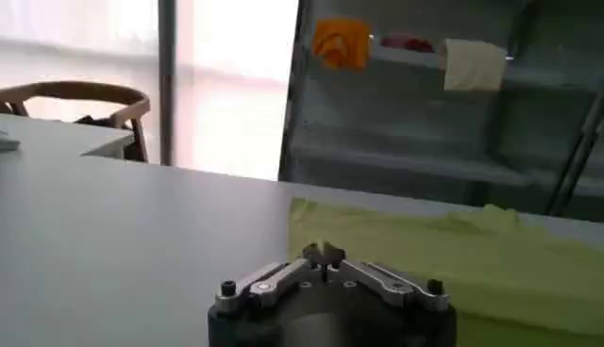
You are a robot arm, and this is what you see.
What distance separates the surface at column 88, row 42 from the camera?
1.578 meters
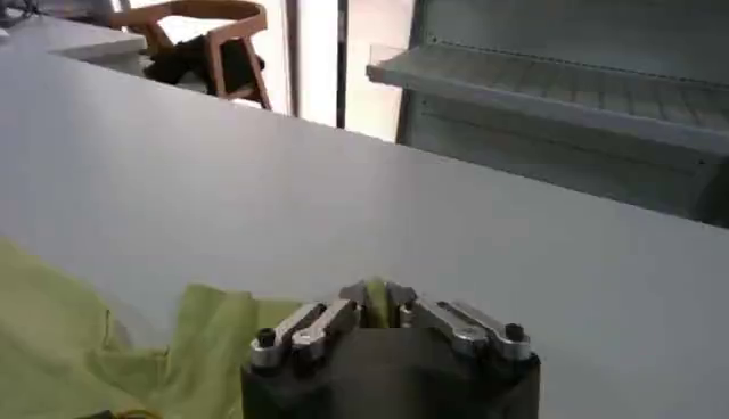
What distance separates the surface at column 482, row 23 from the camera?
1.013 meters
